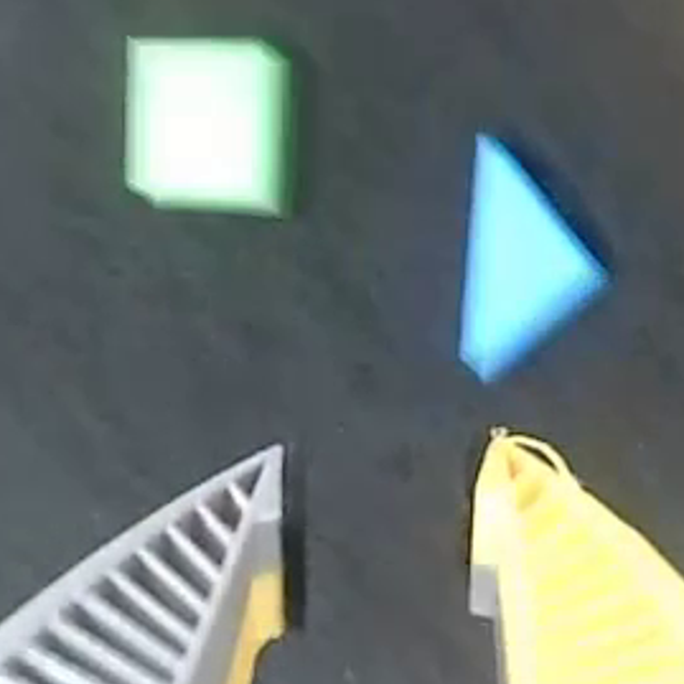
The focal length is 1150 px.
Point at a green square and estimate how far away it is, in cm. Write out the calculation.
Pixel: (207, 123)
Edges: (209, 39), (209, 209)
Size in the image = 209 - 39 = 170 px
Real size: about 4.1 cm
Depth = focal length * real size / size in the image = 1150 * 4.1 / 170 = 27.7 cm
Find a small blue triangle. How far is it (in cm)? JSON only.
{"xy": [519, 260], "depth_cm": 24.2}
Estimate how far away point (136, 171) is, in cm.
28.8
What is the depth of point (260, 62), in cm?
26.5
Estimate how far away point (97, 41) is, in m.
0.297
